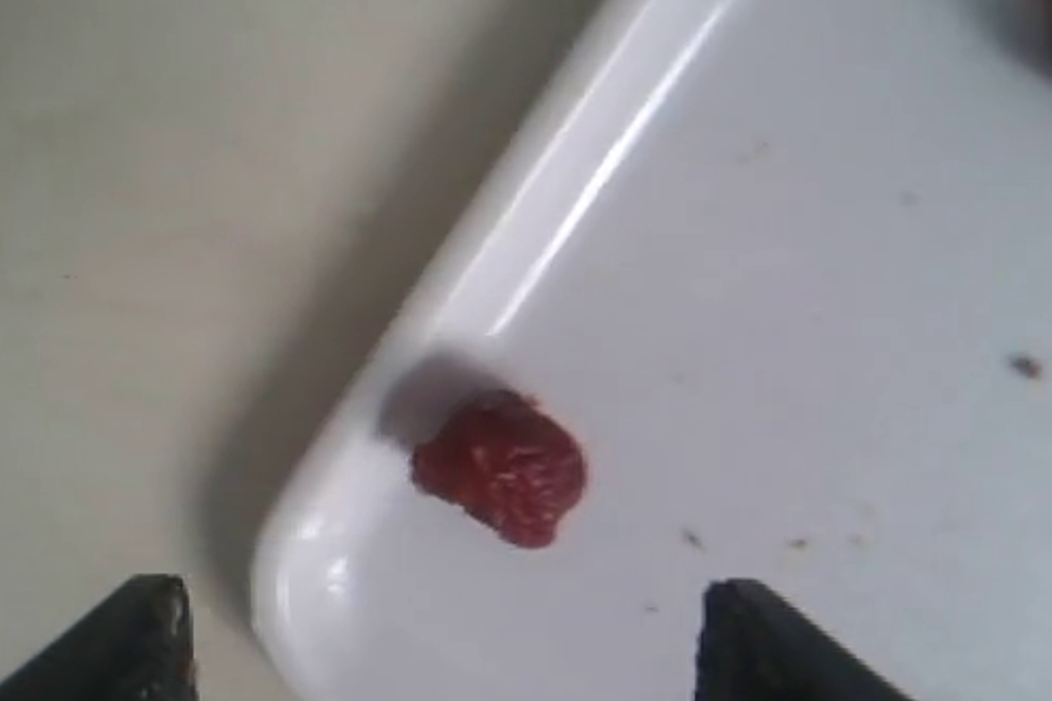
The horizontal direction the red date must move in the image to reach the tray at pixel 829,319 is right.
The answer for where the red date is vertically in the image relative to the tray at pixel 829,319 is down.
